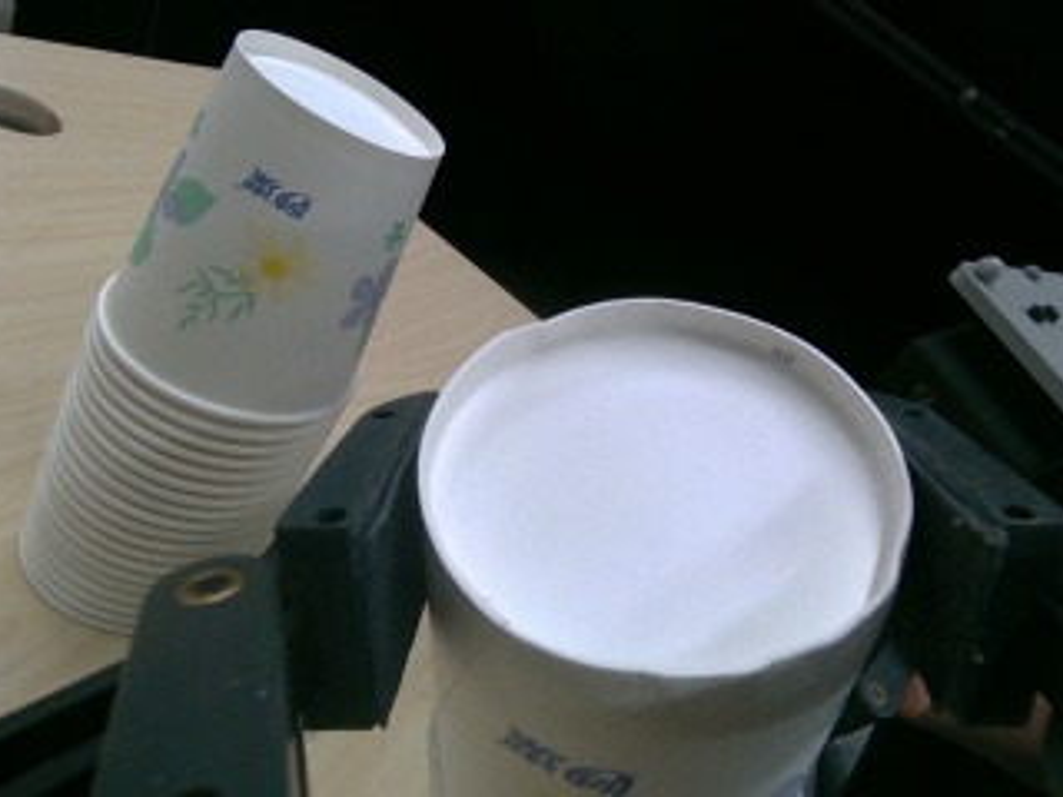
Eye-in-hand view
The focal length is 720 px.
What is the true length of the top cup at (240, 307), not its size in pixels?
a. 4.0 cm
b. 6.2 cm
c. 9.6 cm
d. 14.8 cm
c

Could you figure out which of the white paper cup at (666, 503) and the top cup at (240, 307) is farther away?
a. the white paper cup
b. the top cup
b

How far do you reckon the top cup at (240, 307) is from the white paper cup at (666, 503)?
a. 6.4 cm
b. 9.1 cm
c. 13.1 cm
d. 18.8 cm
c

